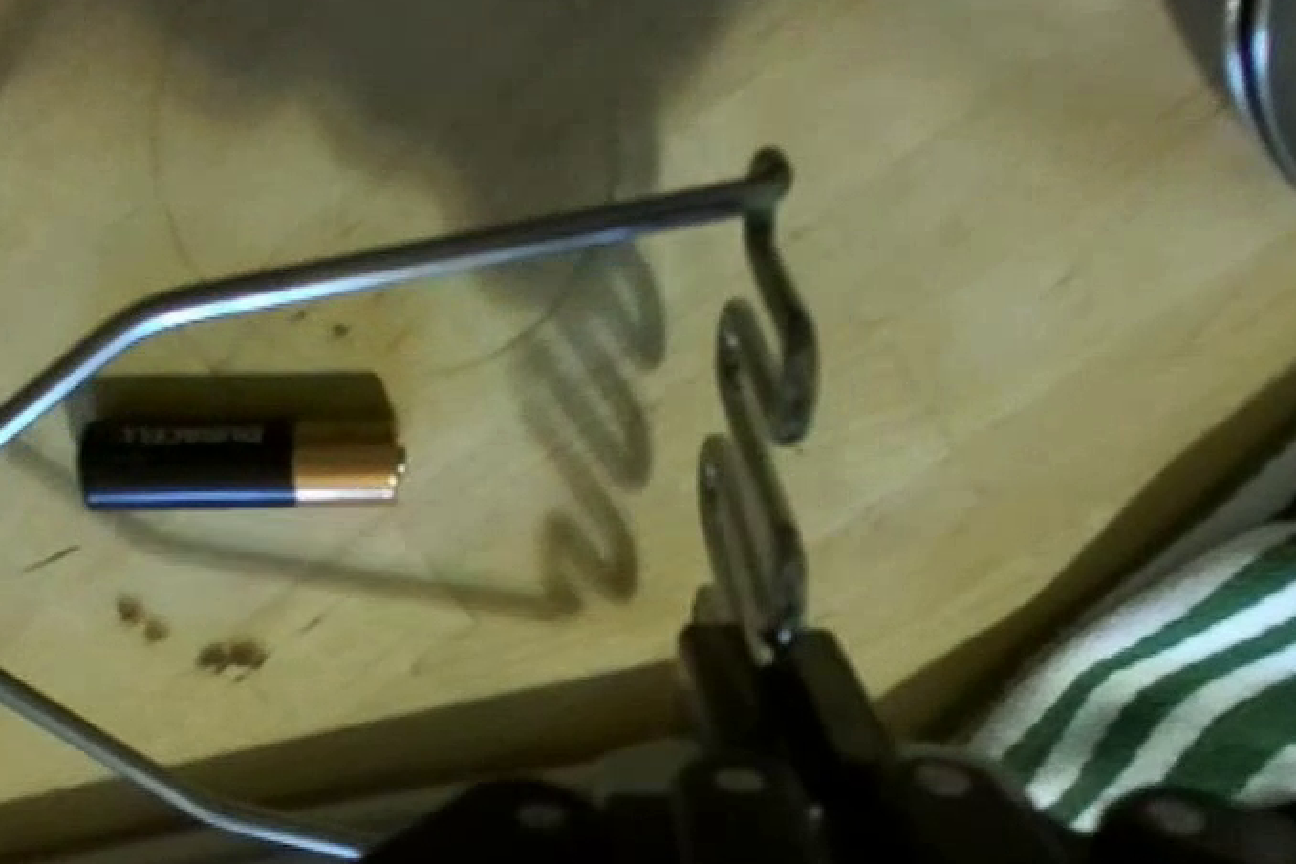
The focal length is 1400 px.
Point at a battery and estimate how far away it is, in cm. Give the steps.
Location: (257, 461)
Endpoints: (79, 464), (404, 464)
Span in pixels = 404 − 79 = 325 px
Real span ≈ 4.9 cm
Distance from the camera = focal length × real span ÷ span in pixels = 1400 × 4.9 ÷ 325 = 21.1 cm
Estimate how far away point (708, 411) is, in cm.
22.7
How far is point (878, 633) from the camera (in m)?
0.246
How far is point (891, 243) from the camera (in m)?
0.218
